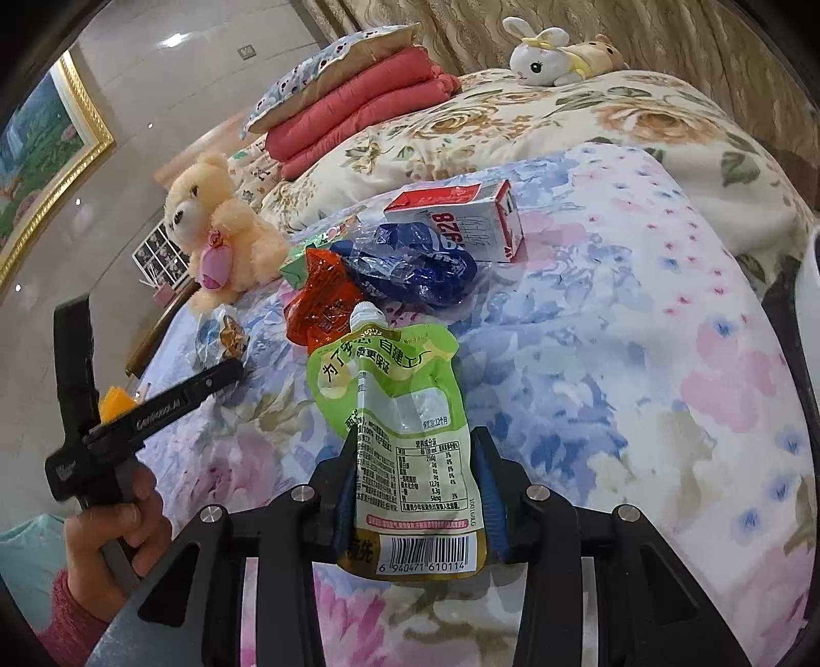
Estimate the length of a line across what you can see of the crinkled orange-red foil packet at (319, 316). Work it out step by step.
Actual size ≈ 6.6 cm
Opposite edges: (307, 353), (341, 258)
Apparent size = √((341 - 307)² + (353 - 258)²) = 101 px
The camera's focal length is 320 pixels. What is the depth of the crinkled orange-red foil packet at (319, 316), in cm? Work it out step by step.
Distance = focal length · actual size / apparent size = 320 · 6.6 / 101 = 20.9 cm
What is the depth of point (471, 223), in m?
0.179
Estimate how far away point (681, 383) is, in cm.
9.7
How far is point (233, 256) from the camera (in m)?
0.335
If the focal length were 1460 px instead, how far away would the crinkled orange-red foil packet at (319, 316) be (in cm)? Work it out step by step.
Distance = focal length · actual size / apparent size = 1460 · 6.6 / 101 = 95.4 cm
